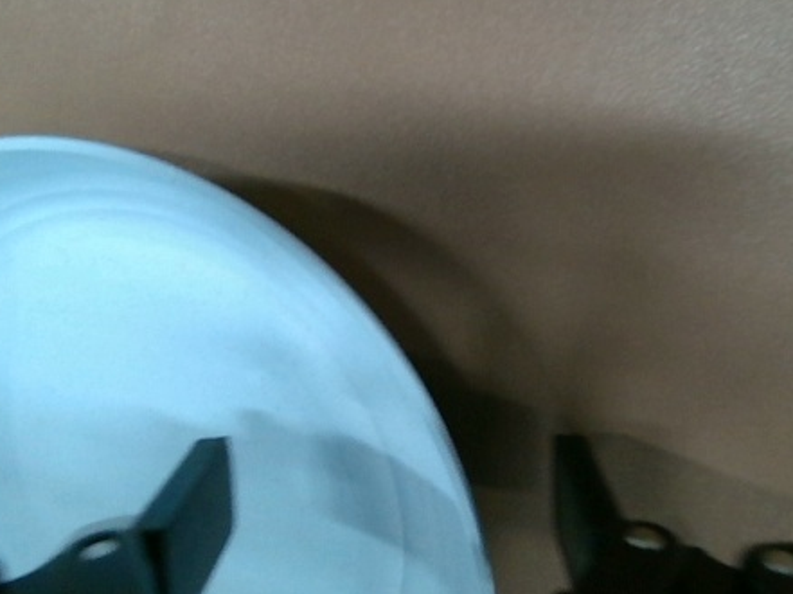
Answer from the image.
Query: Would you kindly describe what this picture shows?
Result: A pale blue, plate-like object lies on a plain brown surface, with the dark jaws of a gripper at the bottom and soft shadows around them.
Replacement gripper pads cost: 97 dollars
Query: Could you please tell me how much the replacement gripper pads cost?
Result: The replacement gripper pads cost 97 dollars.
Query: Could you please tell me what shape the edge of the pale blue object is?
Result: Its edge is curved, like part of a circle or an oval.
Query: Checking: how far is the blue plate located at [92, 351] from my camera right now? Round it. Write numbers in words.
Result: Eighteen centimetres
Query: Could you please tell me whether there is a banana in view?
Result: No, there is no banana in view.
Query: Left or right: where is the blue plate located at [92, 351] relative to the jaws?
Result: Left
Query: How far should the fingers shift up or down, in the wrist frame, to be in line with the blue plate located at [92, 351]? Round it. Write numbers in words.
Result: Two centimetres up
